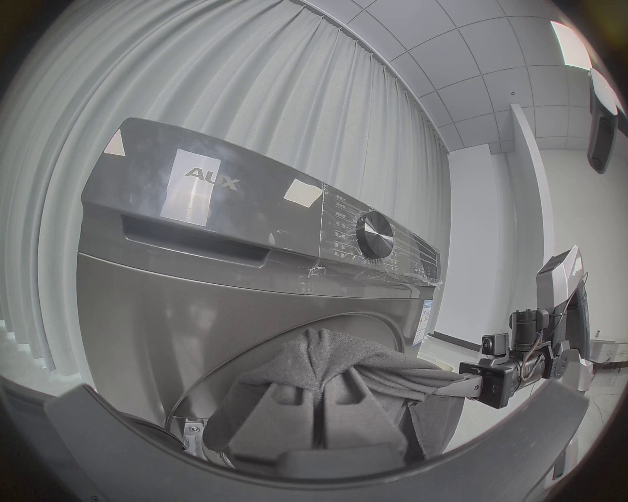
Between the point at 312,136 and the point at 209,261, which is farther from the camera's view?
the point at 312,136

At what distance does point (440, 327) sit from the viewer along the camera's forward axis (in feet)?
6.10

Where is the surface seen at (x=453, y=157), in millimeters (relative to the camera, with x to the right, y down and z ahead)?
(2248, -1500, 2011)

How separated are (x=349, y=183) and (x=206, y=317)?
0.95 m

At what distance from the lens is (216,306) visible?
0.12 metres

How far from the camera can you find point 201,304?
0.387 ft

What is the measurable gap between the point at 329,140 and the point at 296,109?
0.25 meters

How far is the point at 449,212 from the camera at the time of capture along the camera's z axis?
1946mm

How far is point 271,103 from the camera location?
64.6 centimetres

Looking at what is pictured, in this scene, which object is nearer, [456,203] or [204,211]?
[204,211]

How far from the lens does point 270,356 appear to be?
0.529 ft

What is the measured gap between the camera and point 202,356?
0.387 feet

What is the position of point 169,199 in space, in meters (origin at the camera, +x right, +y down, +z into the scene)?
(-0.102, -0.036, 0.095)

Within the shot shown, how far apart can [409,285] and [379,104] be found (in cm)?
159.3

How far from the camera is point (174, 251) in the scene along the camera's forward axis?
10.6cm

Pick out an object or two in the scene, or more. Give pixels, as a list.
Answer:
- garment (340,357)

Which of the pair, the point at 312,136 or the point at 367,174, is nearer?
the point at 312,136

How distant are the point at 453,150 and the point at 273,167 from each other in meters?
3.50
